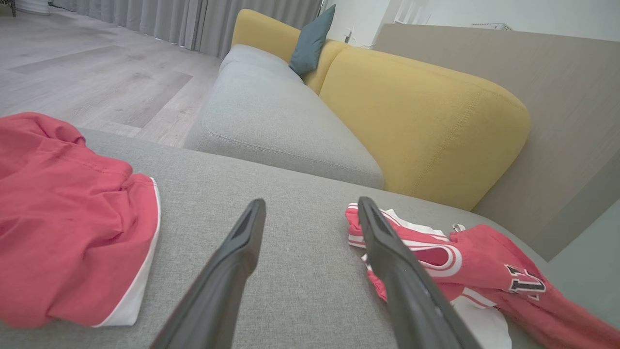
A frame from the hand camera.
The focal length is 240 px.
**Work out whether the jersey @ <485, 272> or the spot at pixel <160, 296> is the more distant one.**
jersey @ <485, 272>

**Would you say the spot at pixel <166, 57> or the spot at pixel <139, 71> is farther from the camera?**
spot at pixel <166, 57>

**Report the depth value at the spot at pixel <146, 41>. Use mm. Just the number.**
2485

**whats closer to the camera the spot at pixel <548, 203> or the spot at pixel <287, 28>**
spot at pixel <548, 203>

**distance camera the spot at pixel <457, 249>
Use mm. Just the number.**
224

